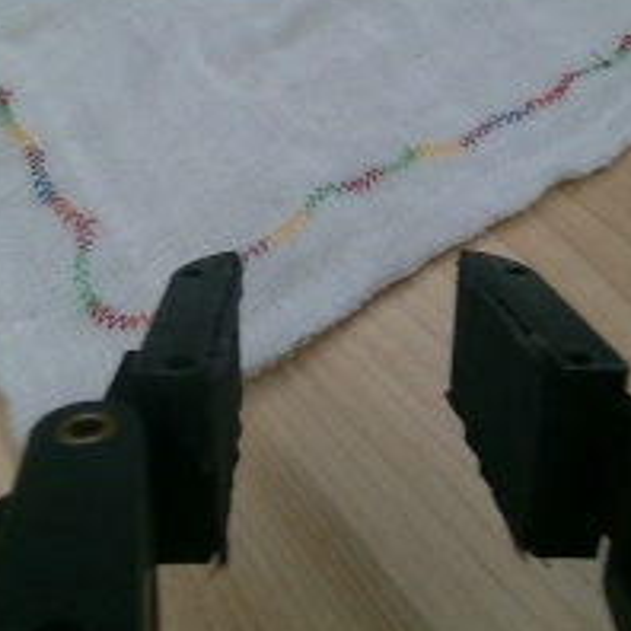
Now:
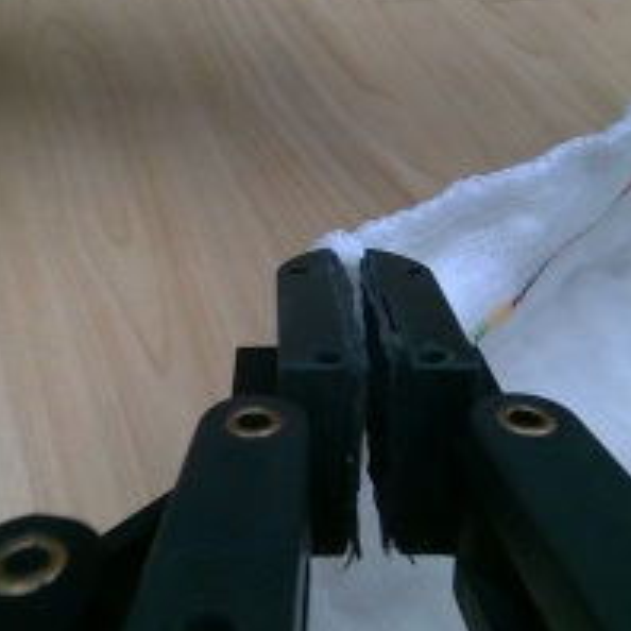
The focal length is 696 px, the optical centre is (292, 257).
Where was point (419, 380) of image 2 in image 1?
on the gripper
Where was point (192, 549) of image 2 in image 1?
on the gripper
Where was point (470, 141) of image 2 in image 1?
out of view
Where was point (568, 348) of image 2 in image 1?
out of view
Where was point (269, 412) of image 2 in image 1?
on the gripper
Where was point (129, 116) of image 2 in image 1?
out of view
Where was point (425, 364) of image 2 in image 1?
on the gripper
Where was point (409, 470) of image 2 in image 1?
on the gripper
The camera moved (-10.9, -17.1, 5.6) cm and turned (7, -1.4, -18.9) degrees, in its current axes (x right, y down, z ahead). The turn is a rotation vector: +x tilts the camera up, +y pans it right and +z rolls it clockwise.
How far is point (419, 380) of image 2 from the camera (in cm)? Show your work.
Match in image 1: it moves with the camera, so can't triangulate
Estimated depth ≈ 7.5 cm
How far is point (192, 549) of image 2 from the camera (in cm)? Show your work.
Match in image 1: it moves with the camera, so can't triangulate
Estimated depth ≈ 5.3 cm
